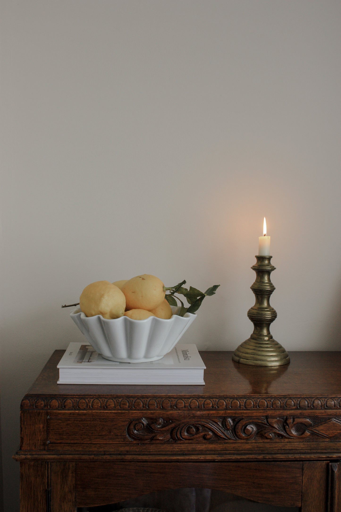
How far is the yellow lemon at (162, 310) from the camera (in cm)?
80.9
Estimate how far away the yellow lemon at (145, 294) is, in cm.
78.6
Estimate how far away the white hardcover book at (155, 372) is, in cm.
76.5
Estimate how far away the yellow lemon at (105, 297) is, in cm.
76.0
